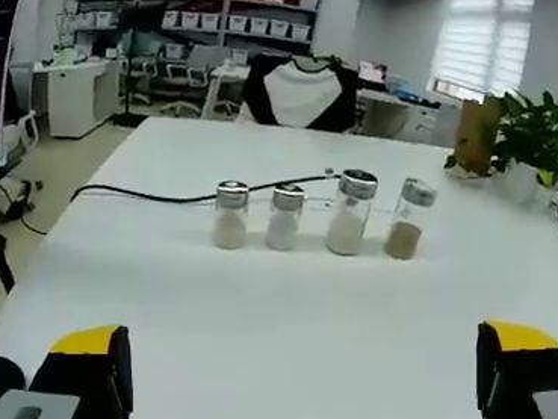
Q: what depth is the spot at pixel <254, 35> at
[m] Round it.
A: roughly 4.37m
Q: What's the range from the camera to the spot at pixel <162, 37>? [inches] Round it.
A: roughly 167in
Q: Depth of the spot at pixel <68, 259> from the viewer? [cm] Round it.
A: roughly 36cm
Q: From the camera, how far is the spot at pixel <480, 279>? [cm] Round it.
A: roughly 44cm
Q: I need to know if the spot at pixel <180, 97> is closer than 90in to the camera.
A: no
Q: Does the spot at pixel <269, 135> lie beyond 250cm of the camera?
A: no
